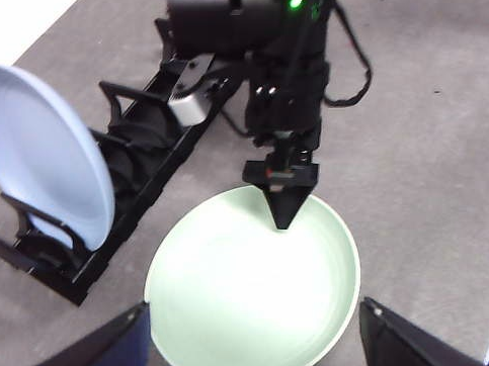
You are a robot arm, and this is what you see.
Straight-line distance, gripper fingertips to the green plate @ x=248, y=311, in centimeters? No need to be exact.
30 cm
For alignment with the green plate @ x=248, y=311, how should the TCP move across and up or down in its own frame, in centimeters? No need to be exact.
left: 1 cm and down: 16 cm
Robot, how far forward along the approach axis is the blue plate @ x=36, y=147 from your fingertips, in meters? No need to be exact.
0.36 m
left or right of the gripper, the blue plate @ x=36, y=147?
left
